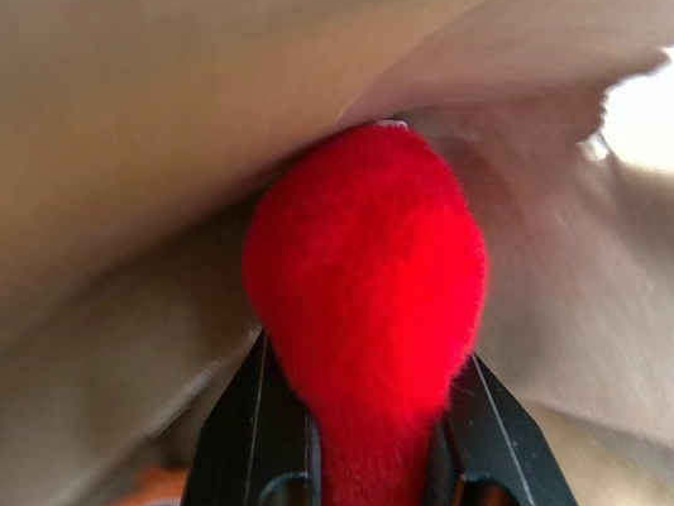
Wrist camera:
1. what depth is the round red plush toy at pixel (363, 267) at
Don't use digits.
Six centimetres
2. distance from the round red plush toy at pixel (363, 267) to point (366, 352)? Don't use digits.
One centimetre
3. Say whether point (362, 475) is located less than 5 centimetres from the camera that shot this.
No
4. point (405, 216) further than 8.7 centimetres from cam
No
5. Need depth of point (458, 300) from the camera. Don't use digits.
Seven centimetres
